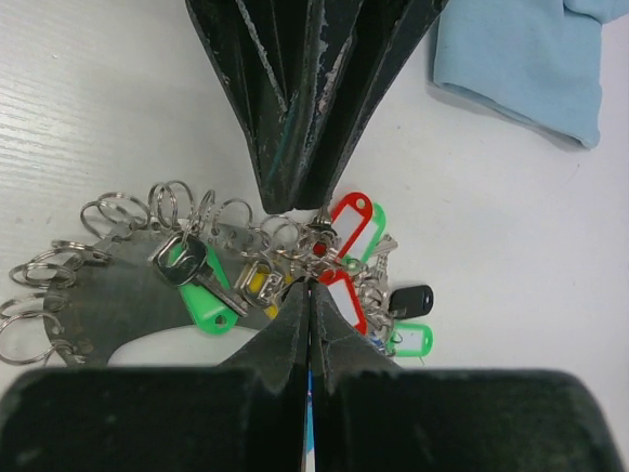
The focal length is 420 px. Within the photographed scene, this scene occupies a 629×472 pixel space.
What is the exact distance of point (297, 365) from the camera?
0.078 meters

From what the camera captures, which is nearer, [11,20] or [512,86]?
[11,20]

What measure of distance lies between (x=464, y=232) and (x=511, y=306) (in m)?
0.091

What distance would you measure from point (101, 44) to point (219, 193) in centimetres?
8.4

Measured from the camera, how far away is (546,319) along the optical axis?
40.3 centimetres

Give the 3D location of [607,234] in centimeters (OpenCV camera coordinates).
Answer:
(34.9, -0.2, 49.7)

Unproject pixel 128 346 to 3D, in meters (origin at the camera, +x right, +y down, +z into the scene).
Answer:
(-0.083, 0.049, 0.186)

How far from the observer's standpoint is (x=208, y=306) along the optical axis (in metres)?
0.200

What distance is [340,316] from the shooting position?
0.111 meters

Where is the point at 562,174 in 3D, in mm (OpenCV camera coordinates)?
(258, -64, 436)

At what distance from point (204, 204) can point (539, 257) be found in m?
0.333

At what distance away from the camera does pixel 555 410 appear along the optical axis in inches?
1.27

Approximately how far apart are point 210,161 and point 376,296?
0.436 ft

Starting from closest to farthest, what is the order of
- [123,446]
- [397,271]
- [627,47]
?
1. [123,446]
2. [397,271]
3. [627,47]

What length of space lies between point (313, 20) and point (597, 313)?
0.505 metres

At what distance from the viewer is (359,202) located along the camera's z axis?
0.873 ft

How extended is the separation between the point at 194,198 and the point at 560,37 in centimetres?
35.3

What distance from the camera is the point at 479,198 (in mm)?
349

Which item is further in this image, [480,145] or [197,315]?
[480,145]

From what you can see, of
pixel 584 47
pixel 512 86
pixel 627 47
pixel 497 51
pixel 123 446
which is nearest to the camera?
pixel 123 446

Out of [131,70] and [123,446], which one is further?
[131,70]

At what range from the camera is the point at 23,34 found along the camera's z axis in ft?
0.567

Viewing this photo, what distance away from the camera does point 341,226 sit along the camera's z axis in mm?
258
